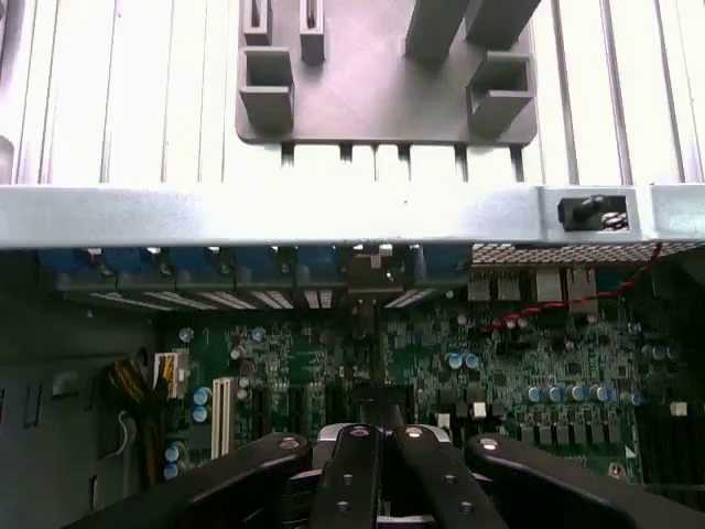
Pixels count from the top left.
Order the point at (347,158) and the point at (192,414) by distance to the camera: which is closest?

point at (192,414)

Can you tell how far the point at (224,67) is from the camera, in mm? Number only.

306

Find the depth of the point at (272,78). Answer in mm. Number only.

275

